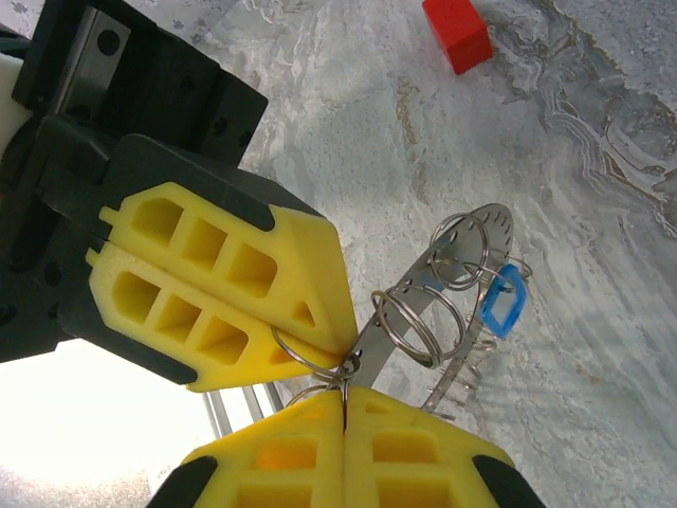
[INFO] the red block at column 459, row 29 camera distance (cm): 29
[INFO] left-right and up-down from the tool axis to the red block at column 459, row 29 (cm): right 9 and up 9
